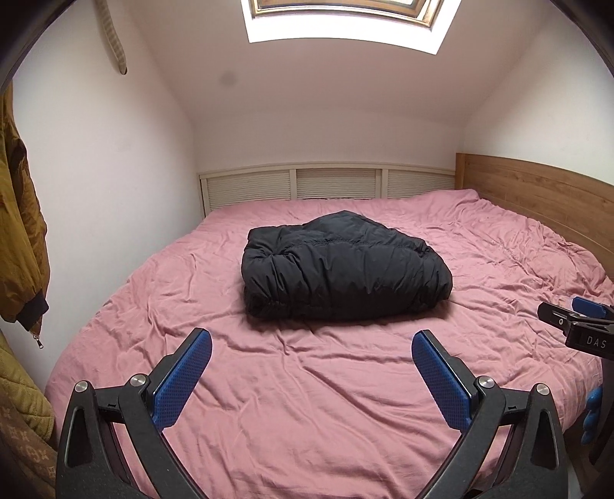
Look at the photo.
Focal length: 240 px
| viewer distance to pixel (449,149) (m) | 1.65 |
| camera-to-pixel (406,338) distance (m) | 0.47 |
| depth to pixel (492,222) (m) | 0.99 |
